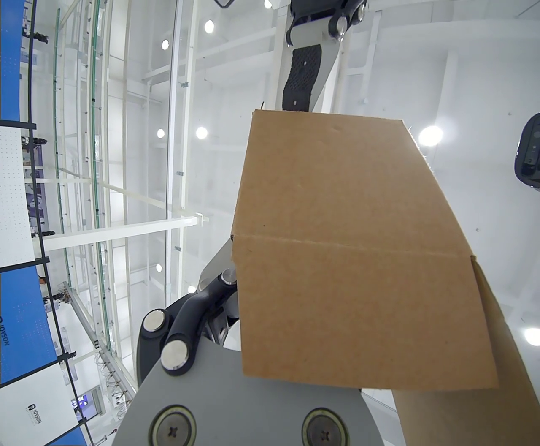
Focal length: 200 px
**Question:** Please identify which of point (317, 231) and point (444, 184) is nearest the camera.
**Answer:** Point (317, 231)

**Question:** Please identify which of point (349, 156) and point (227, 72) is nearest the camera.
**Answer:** Point (349, 156)

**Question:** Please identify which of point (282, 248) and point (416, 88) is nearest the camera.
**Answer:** Point (282, 248)

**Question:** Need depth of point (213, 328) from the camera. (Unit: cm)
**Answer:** About 7.7 cm

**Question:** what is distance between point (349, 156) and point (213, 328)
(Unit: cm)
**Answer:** About 8.8 cm

